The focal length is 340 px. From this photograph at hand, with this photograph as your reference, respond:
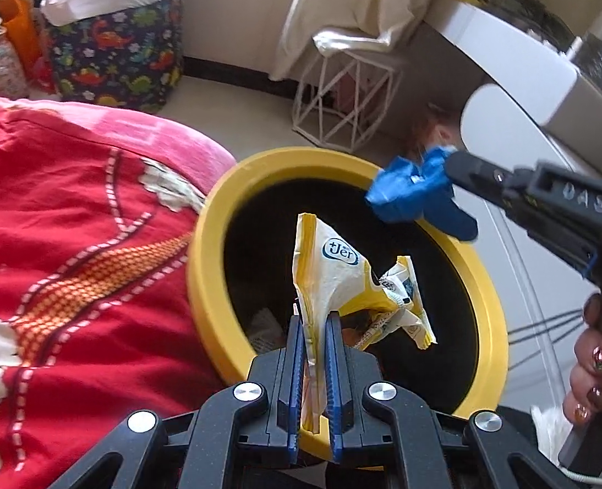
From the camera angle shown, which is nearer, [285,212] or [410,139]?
[285,212]

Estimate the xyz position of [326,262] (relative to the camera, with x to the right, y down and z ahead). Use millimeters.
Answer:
(9, 6, 121)

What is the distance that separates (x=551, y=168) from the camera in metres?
0.11

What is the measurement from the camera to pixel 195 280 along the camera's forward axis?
0.579ft

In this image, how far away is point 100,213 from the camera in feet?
0.75

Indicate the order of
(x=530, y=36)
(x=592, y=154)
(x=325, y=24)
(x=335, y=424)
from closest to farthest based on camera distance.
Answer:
(x=335, y=424) → (x=592, y=154) → (x=530, y=36) → (x=325, y=24)

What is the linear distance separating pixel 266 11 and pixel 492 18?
88.3 centimetres

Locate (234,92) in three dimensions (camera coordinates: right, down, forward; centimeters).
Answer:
(-29.3, -66.6, 136.1)

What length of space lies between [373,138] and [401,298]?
1.36 metres

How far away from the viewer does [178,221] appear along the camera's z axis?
26.0 cm

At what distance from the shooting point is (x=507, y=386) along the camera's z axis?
455mm

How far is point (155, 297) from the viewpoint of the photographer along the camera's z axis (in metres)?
0.21

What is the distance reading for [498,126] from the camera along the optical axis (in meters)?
0.60

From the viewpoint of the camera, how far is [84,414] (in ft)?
0.46

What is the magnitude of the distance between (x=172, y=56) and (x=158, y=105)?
0.19 metres

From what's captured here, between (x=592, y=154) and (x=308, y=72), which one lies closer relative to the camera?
(x=592, y=154)

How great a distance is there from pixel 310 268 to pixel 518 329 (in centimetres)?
50.2

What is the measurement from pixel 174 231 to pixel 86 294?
0.09 m

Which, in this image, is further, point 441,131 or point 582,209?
point 441,131

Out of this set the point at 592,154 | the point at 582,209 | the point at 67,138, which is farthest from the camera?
the point at 592,154

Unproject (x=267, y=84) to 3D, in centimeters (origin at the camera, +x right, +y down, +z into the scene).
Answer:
(-15.4, -70.9, 138.7)

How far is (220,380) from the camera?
0.23 m

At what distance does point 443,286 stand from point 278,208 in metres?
0.18
